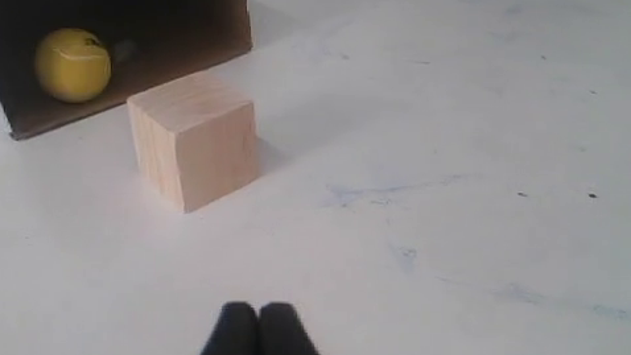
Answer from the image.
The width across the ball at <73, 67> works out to 5.9 centimeters.
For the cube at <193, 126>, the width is 8.5 centimeters.
